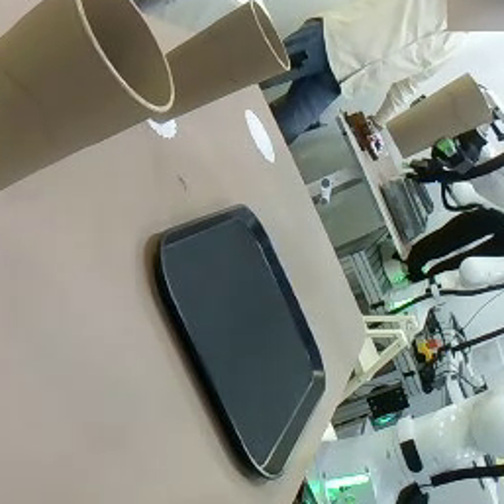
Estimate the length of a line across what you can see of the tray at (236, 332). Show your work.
Physical span ~ 26.4 cm
Opposite edges: (192, 222), (298, 444)
Span in pixels = sqrt((298 - 192)**2 + (444 - 222)**2) = 246 px
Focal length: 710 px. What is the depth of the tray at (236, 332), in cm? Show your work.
Distance = focal length * physical span / span in pixels = 710 * 26.4 / 246 = 76.2 cm
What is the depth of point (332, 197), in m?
2.93
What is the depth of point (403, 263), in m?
2.57
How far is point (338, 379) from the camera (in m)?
1.05
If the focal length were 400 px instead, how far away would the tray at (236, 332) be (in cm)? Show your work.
Distance = focal length * physical span / span in pixels = 400 * 26.4 / 246 = 42.9 cm
